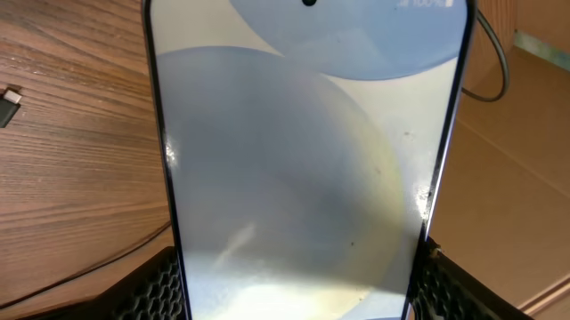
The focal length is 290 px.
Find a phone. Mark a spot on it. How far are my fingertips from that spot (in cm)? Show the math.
Where the fingertips would meet: at (282, 262), depth ≈ 9.5 cm
Phone: at (307, 85), depth ≈ 7.0 cm
Forward = object depth - fingertip depth = 7.0 - 9.5 = -2.5 cm
Right of the fingertips ≈ 0.6 cm
Down from the fingertips ≈ -5.2 cm
Distance = √(forward² + right² + down²) = √((-2.5)² + 0.6² + (-5.2)²) = 5.8 cm
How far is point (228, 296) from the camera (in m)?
0.094
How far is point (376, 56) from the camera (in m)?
0.067
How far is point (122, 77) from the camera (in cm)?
23.1
